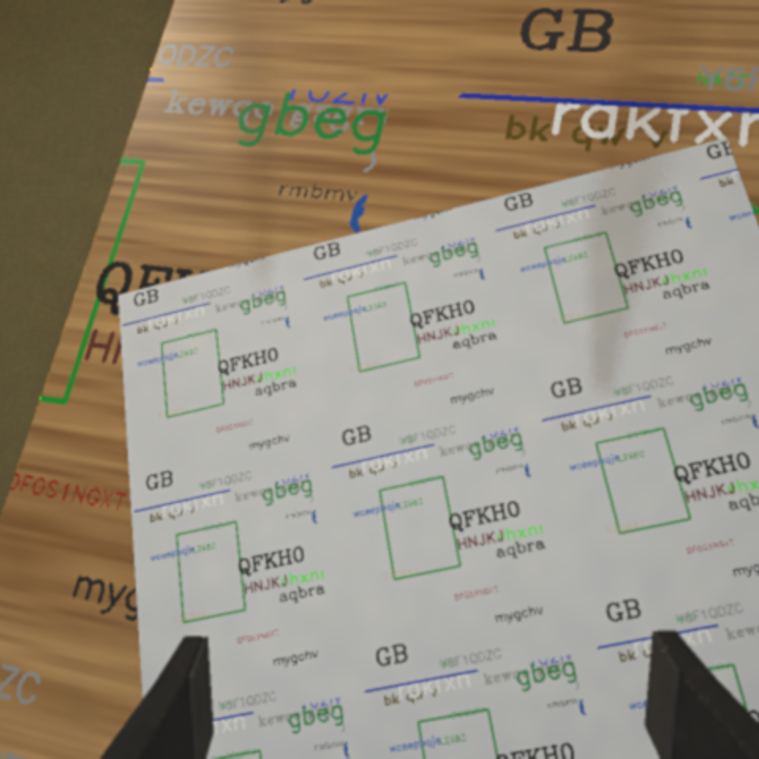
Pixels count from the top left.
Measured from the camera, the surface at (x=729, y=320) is 24.9 cm away.
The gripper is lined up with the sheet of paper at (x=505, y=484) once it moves 2.6 cm to the right and 1.2 cm up.
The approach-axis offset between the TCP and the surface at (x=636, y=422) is 8.0 cm.
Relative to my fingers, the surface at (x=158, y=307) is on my left.
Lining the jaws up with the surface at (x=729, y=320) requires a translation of 9.4 cm to the right and 5.9 cm up.
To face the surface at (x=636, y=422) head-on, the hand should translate 6.4 cm to the right and 3.1 cm up.
